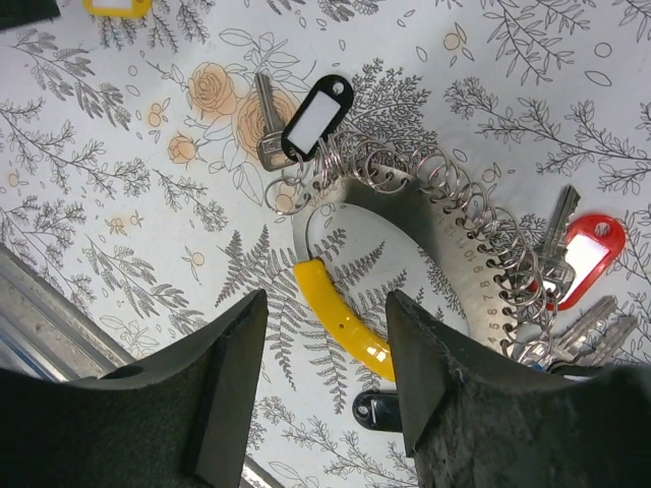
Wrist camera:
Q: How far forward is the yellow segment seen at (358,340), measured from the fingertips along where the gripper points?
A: Roughly 18 millimetres ahead of the tips.
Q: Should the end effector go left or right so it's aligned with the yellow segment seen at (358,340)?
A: Confirmed: right.
